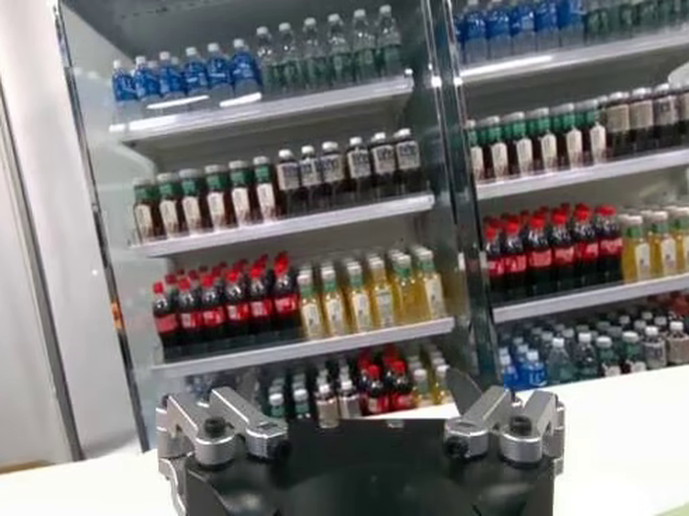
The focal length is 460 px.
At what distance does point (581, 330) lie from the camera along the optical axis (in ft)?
4.949

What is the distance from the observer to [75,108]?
118.7cm

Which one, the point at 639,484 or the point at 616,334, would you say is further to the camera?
the point at 616,334

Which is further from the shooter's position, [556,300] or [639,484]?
[556,300]

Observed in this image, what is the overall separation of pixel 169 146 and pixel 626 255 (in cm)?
149.0

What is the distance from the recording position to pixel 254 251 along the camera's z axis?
163.0 centimetres

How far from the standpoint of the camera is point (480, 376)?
129.3 cm

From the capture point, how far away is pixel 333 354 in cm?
157.0

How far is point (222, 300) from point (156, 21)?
0.900 meters

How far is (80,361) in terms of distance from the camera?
6.435 feet

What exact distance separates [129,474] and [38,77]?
186.9cm

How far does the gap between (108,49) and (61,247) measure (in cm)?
90.6

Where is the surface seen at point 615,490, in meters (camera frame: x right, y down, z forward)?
(0.251, 0.216, 0.434)

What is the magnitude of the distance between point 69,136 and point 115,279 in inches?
38.15

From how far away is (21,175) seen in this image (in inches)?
69.74

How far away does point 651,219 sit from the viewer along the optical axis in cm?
139.8

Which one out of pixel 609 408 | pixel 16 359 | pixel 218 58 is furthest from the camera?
pixel 16 359

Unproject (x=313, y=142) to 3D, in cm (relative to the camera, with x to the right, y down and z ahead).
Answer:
(-11.1, -40.9, 164.7)

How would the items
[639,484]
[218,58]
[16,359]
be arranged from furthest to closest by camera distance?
[16,359] > [218,58] > [639,484]

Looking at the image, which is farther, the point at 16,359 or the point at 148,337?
the point at 16,359

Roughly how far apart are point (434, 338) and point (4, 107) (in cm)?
184.3

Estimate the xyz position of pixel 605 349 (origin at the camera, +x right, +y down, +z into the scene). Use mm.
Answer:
(767, 271, 1384)

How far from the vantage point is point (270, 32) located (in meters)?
1.458
